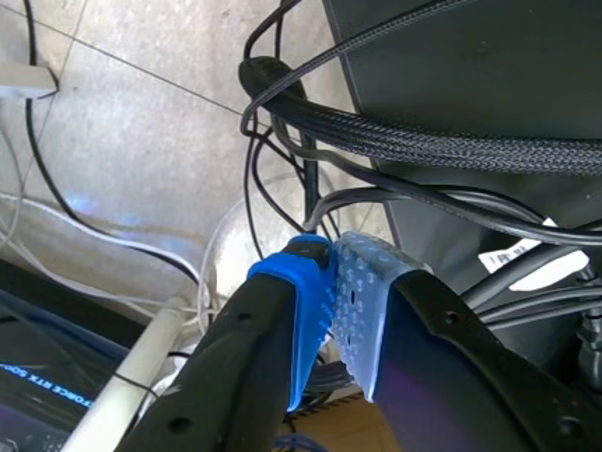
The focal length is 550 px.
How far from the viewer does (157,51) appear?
2.443ft

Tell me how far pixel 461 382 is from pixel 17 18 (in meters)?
0.833

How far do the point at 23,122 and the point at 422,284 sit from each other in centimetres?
81.8

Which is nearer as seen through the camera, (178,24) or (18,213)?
(178,24)

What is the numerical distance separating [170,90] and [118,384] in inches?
15.93

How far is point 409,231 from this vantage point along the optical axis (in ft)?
0.864

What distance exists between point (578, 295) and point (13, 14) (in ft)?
2.554

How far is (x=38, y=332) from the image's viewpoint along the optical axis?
744mm

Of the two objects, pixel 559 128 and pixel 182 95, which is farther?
pixel 182 95

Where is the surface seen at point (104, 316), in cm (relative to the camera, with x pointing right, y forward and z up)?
(-29.2, 80.6, -13.5)

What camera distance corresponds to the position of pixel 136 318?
2.781 ft

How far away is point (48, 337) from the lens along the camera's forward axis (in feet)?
2.445

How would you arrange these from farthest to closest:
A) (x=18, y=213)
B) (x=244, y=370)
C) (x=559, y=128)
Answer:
(x=18, y=213)
(x=559, y=128)
(x=244, y=370)

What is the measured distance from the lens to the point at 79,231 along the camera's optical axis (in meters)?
0.815

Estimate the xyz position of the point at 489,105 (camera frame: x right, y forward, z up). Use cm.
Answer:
(8.3, 24.6, 5.3)

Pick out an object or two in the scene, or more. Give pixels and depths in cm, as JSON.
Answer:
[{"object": "tiled floor", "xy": [143, 126], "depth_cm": 77.2}]

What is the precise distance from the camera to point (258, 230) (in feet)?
2.610

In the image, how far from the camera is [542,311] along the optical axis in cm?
26.2
